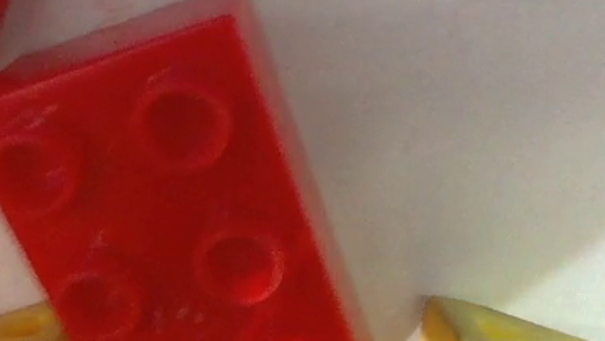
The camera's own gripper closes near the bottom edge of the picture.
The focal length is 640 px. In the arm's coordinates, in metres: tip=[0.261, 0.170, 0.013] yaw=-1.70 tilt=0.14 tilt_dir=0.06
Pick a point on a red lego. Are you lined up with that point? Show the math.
Red lego: at (136, 149)
Going straight down, the gripper lands at: (263, 328)
Offset right in the image: about -0.013 m
Offset up in the image: about 0.036 m
Image right, in the arm's axes = (cos(yaw), sin(yaw)) = (cos(-1.70), sin(-1.70)) = (-0.129, -0.992)
Image up, in the arm's axes = (-sin(yaw), cos(yaw)) = (0.992, -0.129)
Move = offset right * image right + offset up * image up = -0.013 * (-0.129, -0.992) + 0.036 * (0.992, -0.129) = (0.037, 0.008) m
Target = tip + move = (0.261, 0.170) + (0.037, 0.008) = (0.298, 0.178) m
Length of the move = sqrt(0.037^2 + 0.008^2) = 0.038 m
Lined up (within 0.02 m)? 0.038 >= 0.02, so no
